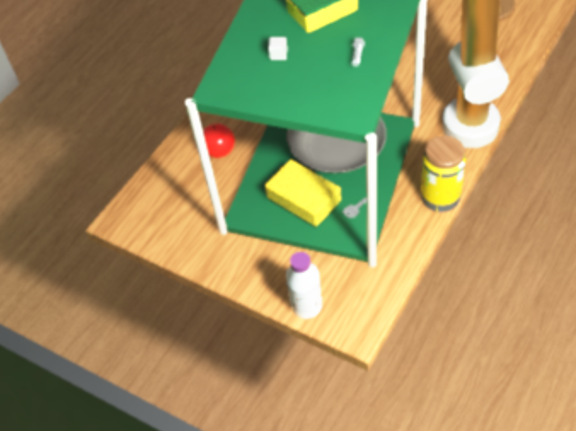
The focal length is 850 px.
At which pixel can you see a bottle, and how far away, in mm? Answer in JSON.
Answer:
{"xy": [304, 287], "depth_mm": 1265}

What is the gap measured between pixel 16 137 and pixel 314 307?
63.31 inches

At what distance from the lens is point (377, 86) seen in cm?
119.6

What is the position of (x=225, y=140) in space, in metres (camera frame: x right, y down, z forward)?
(-0.108, -0.132, 1.514)

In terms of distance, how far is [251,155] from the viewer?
1.551 meters

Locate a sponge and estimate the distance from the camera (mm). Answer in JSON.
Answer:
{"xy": [321, 0], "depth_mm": 1259}

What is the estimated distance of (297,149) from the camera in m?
1.506

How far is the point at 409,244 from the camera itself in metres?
1.405

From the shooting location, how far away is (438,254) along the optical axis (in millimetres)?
2244

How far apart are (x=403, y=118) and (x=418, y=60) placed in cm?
15.1

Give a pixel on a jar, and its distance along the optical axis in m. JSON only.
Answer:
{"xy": [442, 174], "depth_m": 1.351}

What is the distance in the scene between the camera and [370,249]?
1345 millimetres

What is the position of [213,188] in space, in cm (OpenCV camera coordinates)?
(-11.6, -4.3, 135.1)

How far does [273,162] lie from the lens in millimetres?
1516

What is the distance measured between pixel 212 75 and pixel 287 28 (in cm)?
14.3

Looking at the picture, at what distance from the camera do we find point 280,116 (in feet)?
3.856
